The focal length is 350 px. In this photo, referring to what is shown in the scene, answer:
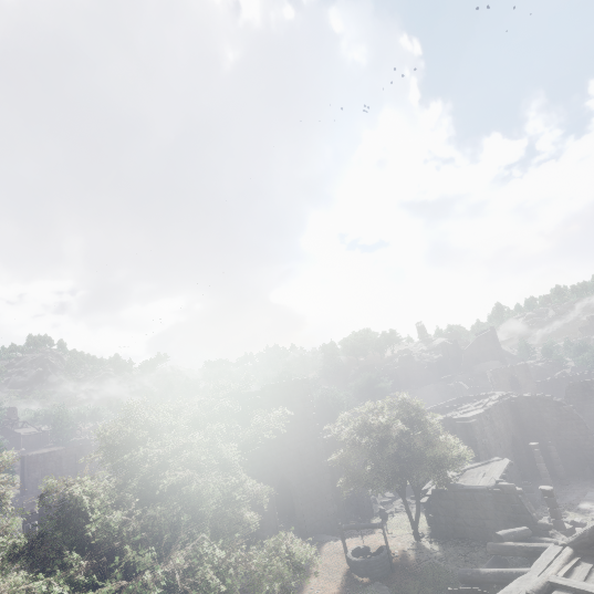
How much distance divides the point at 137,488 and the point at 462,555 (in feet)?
50.8

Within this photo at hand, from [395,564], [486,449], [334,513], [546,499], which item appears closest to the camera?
[395,564]

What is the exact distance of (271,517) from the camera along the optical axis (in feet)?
65.8

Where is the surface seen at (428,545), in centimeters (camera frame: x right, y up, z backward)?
(667, -1284, -1743)

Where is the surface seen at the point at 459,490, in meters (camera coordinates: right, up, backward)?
(8.36, -10.17, -17.93)

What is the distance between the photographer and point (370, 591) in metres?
13.3

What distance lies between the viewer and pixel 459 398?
46.8 m

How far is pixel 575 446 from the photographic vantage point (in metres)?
30.2

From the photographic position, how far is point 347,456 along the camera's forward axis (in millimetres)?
17410

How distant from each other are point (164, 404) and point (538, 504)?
26160 mm

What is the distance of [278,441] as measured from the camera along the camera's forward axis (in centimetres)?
2222

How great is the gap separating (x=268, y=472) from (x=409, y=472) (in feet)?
27.4

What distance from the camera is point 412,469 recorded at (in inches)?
673

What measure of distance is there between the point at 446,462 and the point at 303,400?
32.8 ft

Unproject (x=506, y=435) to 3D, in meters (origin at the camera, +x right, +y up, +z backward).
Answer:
(18.28, -12.44, -30.96)

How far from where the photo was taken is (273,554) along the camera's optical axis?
7467 mm

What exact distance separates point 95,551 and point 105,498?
1.37 m

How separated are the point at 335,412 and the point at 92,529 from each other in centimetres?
3301

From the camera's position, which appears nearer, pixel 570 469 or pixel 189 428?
pixel 189 428

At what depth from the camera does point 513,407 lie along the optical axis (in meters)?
33.6

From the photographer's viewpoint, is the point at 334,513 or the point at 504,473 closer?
the point at 504,473

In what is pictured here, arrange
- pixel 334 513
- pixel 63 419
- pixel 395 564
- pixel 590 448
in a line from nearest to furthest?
pixel 395 564, pixel 334 513, pixel 590 448, pixel 63 419

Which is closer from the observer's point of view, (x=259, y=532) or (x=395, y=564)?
(x=395, y=564)
